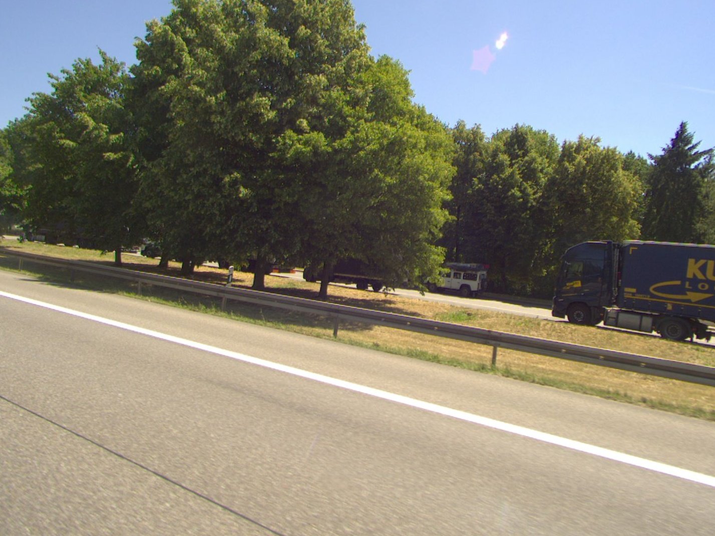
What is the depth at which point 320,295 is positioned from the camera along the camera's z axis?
23184mm

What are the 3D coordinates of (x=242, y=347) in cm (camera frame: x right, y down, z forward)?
(-208, 139, 904)

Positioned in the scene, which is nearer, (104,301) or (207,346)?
(207,346)

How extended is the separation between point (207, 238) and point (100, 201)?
8249mm

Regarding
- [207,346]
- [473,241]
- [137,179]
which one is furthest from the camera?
[473,241]

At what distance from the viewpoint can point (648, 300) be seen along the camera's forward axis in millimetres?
20305

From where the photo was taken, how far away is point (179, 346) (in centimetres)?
831

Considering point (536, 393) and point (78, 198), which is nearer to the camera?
point (536, 393)

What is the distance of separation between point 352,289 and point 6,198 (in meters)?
27.7

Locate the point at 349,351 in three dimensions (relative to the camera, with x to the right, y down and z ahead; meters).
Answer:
(-0.15, 1.65, 10.10)

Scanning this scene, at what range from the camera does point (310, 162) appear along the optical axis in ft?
67.4

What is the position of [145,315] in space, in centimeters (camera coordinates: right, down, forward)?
(-502, 109, 1198)

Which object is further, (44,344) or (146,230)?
(146,230)

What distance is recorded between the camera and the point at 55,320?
956 cm

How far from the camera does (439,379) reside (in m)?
8.16

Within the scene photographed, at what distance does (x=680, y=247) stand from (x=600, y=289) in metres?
48.3

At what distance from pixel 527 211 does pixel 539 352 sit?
35.7 metres

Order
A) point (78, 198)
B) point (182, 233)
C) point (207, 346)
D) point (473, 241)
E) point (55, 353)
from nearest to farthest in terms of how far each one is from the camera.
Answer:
point (55, 353)
point (207, 346)
point (182, 233)
point (78, 198)
point (473, 241)

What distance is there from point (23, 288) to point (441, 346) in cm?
1247

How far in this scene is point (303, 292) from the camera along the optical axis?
26968 millimetres

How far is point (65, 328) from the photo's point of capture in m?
8.72

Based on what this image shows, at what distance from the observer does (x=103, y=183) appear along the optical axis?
933 inches

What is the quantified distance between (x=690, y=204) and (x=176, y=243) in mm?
63777
